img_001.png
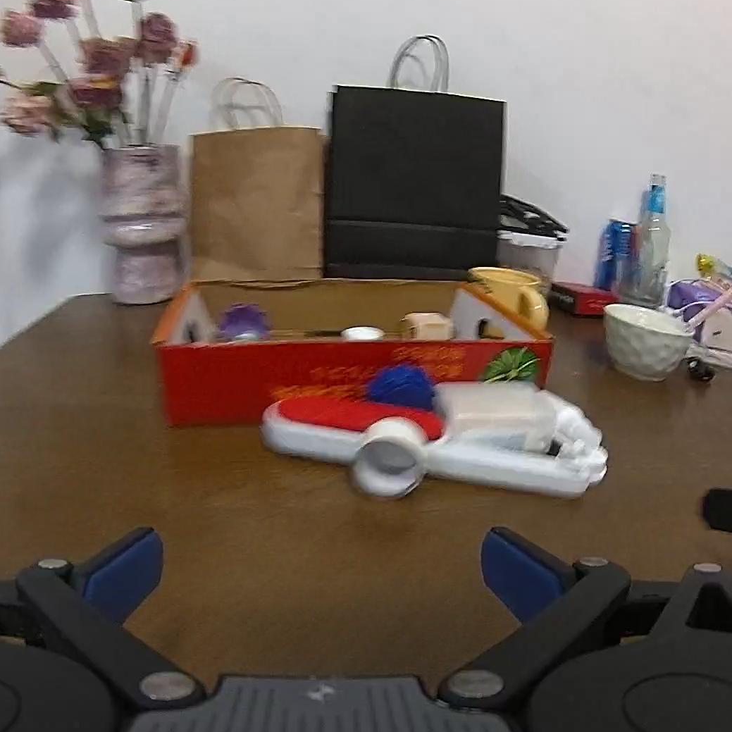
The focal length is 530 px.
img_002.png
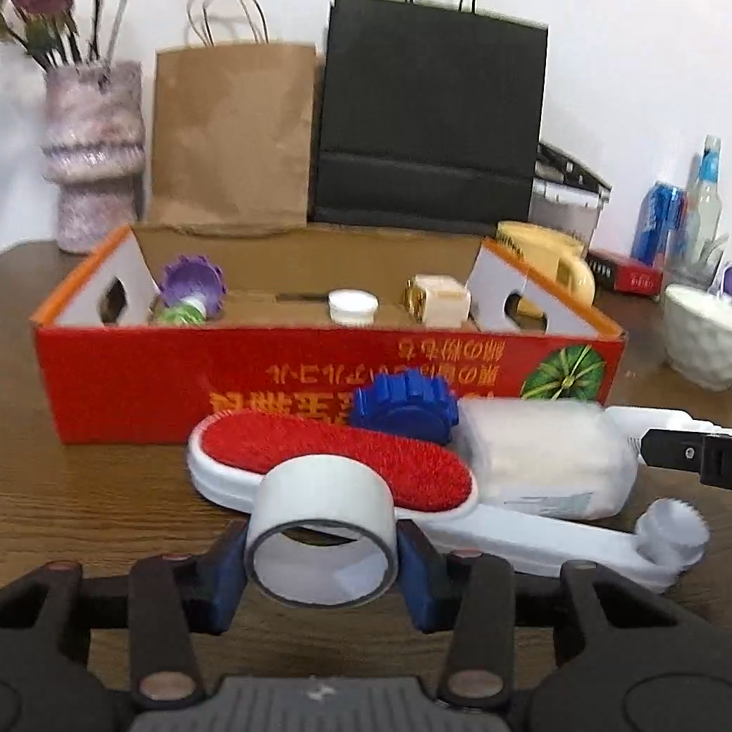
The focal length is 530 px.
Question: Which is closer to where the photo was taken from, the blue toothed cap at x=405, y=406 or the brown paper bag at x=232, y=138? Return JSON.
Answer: {"value": "blue toothed cap"}

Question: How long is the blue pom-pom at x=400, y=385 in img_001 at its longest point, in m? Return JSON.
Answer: {"value_m": 0.049}

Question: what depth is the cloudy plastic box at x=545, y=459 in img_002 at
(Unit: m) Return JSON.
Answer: {"value_m": 0.227}

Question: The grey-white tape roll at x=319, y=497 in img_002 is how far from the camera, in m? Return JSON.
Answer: {"value_m": 0.134}

